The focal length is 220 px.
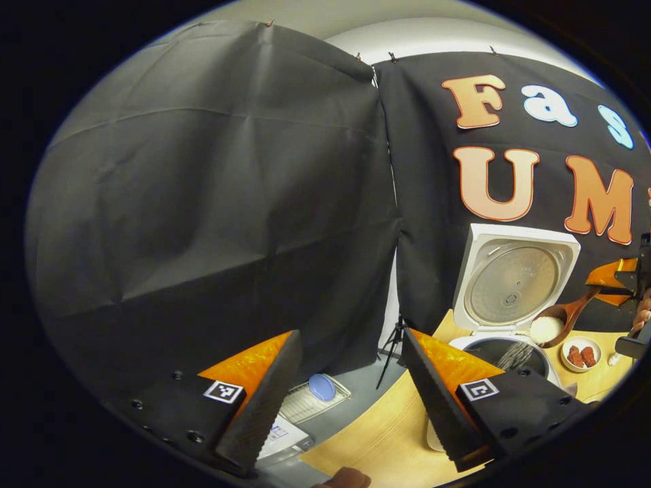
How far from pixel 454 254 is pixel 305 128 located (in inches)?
31.05

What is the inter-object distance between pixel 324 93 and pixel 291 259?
0.661 metres

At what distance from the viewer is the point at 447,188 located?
0.777m

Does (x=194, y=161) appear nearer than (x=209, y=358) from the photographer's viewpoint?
Yes

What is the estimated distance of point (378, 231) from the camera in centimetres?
89.0

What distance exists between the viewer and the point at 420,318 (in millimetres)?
1019

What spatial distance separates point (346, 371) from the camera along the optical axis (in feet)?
4.081

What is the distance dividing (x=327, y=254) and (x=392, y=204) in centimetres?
48.4

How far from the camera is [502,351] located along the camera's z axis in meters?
0.285

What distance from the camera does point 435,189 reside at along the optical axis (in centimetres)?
81.9

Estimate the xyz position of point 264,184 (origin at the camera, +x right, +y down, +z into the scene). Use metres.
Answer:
(-0.142, -0.154, 0.470)

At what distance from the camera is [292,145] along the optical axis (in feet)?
1.685

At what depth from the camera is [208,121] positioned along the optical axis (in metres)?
0.349

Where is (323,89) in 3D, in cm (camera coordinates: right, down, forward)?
(-2.8, -63.0, 59.4)

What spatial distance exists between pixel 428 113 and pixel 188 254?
1.053 metres

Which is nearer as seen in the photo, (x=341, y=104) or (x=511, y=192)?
(x=511, y=192)

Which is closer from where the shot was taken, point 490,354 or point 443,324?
point 490,354
